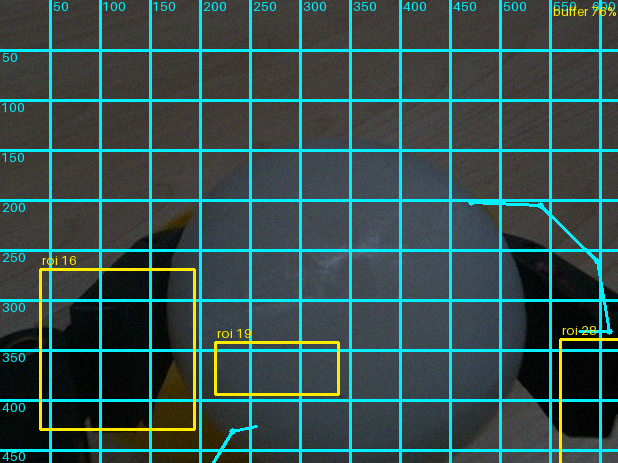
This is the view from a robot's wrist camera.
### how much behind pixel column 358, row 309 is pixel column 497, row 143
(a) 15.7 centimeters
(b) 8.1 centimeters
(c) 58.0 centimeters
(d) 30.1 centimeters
a

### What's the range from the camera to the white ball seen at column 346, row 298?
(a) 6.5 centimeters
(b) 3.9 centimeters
a

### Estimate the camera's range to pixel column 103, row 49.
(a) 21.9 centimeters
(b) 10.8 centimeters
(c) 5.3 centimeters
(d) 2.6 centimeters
a

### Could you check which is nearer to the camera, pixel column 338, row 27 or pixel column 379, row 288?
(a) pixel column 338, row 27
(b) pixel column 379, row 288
b

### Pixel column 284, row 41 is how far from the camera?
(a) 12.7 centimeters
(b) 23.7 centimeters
b

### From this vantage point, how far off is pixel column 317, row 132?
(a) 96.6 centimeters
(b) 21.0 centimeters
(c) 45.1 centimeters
b

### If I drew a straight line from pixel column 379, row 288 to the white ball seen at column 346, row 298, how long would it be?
0.5 centimeters.

